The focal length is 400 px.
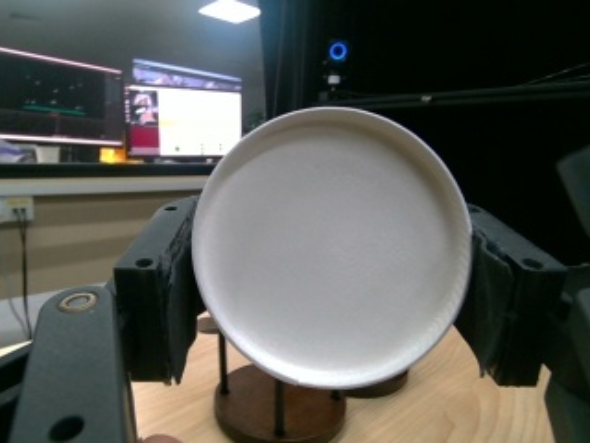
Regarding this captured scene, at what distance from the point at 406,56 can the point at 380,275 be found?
1.39 metres

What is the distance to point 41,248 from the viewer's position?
1318 mm

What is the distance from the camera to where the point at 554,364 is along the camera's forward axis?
0.07m

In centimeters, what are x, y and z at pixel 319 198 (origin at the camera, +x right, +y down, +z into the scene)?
(0.6, -0.6, 9.6)

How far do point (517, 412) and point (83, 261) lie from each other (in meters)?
1.45

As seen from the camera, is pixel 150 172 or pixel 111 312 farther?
pixel 150 172

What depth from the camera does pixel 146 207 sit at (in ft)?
5.14

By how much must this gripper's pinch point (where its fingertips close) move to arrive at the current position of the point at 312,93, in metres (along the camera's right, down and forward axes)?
(0.057, -0.475, 1.350)

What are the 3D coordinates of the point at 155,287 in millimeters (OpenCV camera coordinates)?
(-25, 12, 71)

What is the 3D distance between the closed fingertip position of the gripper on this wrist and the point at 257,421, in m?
0.23

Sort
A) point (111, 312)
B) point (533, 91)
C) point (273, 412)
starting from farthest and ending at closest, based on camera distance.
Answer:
point (533, 91), point (273, 412), point (111, 312)

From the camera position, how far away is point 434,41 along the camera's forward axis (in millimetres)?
1243

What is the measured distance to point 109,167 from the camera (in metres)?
1.07

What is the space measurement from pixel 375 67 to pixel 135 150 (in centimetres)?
115.4

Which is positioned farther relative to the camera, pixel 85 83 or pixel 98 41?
pixel 98 41

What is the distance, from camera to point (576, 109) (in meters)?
0.94

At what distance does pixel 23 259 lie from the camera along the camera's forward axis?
1.27 m

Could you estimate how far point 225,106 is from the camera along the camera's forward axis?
81.39 inches

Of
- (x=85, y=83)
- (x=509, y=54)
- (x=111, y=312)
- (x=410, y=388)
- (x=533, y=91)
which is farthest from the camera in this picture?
(x=85, y=83)

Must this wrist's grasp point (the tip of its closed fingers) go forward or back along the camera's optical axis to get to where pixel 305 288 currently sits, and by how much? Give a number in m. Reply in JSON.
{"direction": "back", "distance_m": 0.021}

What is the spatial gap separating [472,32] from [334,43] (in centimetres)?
47.5

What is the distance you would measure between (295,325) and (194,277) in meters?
0.03

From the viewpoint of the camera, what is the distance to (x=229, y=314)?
0.09 meters

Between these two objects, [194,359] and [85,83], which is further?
[85,83]

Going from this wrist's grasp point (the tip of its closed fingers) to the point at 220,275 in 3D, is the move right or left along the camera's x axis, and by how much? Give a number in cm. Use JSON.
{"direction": "left", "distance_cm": 2.2}

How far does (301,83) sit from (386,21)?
352 mm

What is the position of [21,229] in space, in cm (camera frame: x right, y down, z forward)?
(-90.3, 2.7, 126.2)
